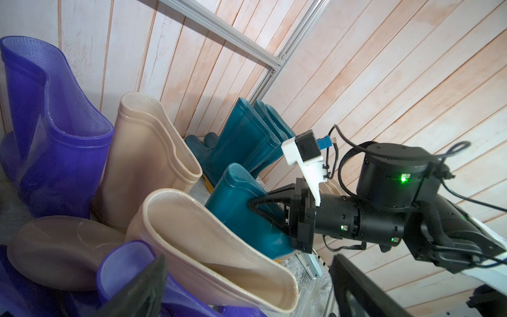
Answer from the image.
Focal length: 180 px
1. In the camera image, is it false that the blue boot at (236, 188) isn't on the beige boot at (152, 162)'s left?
No.
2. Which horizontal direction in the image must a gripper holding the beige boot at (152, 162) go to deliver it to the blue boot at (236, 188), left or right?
Right.
